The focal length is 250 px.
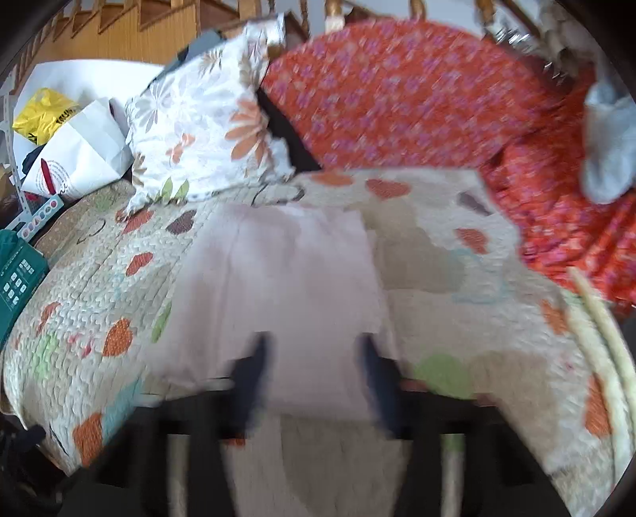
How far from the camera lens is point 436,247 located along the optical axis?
0.993ft

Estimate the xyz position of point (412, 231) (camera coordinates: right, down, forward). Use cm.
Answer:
(14.2, -6.0, 32.8)

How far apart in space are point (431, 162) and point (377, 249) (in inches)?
14.33

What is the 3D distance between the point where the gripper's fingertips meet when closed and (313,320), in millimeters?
61

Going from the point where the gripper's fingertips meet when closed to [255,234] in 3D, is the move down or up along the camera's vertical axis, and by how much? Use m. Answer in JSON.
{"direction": "up", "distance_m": 0.078}

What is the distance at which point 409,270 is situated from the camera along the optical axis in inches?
10.99

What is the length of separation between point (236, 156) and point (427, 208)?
1.250 feet

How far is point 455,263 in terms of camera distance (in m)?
0.280

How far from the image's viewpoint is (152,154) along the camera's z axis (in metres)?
0.452

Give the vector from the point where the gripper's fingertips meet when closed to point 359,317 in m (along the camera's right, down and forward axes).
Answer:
(0.035, -0.002, 0.060)

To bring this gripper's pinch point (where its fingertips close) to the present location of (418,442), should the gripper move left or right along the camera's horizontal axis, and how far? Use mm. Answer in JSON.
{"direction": "right", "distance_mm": 28}

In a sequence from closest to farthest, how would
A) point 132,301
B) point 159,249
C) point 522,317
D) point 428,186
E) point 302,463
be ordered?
point 302,463 → point 522,317 → point 132,301 → point 159,249 → point 428,186

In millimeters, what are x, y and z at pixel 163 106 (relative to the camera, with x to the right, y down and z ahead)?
(-363, -404, 405)

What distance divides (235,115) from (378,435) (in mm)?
558

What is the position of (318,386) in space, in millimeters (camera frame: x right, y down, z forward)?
(4, 78, 157)

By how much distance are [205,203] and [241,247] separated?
11.45 inches

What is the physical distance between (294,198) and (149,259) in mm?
279

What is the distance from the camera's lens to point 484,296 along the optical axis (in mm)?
238

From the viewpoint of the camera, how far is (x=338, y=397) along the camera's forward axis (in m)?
0.150

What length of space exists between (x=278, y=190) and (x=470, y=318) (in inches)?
15.28

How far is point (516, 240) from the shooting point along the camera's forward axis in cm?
30.0

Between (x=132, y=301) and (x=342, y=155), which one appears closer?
(x=132, y=301)

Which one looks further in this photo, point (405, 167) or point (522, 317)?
point (405, 167)

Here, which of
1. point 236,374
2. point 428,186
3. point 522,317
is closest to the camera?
point 236,374

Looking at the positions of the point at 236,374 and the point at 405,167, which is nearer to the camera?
the point at 236,374

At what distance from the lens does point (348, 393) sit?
0.492 feet

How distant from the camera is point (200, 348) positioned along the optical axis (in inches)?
6.77
